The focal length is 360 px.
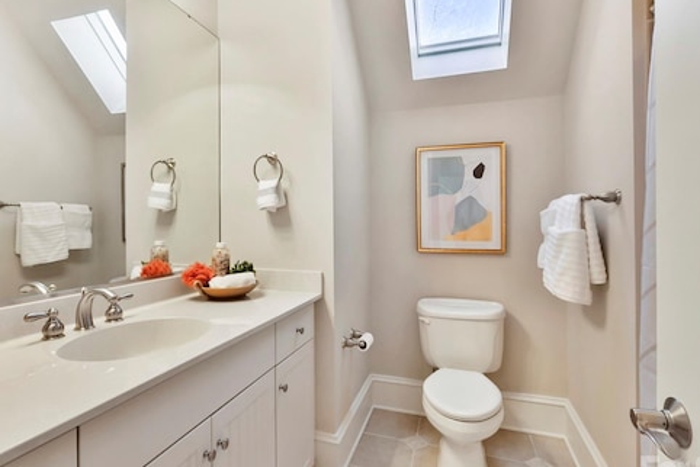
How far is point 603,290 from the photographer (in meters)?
1.56

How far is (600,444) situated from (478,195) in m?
1.30

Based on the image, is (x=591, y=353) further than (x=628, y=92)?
Yes

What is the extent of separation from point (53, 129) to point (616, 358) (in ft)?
7.05

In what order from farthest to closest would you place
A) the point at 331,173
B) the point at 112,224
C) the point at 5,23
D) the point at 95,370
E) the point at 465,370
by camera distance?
the point at 465,370 > the point at 331,173 > the point at 112,224 > the point at 5,23 > the point at 95,370

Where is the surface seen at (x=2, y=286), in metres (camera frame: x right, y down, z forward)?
(-1.00, 0.15, 0.95)

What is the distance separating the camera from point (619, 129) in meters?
1.37

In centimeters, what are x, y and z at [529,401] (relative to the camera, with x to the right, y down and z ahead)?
(101, 96, 212)

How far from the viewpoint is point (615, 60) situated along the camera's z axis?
4.59 ft

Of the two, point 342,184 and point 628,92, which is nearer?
point 628,92

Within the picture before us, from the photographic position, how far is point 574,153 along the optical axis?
188 centimetres

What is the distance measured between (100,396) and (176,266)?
40.1 inches

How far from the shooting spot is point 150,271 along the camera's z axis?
1.43 m

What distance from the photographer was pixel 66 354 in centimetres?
91

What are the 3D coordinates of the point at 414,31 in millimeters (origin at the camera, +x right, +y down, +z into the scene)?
(351, -1138, 2020)

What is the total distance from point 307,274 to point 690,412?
1.32 m

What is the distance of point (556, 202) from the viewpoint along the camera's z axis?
5.61ft

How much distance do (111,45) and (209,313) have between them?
3.56 feet

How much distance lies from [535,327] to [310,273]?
1.38 meters

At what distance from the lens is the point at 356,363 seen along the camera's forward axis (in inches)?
79.0

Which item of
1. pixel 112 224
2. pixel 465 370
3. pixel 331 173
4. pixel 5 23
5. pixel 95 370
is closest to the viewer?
pixel 95 370

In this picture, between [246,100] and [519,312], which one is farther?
[519,312]

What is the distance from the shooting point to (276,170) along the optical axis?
66.1 inches
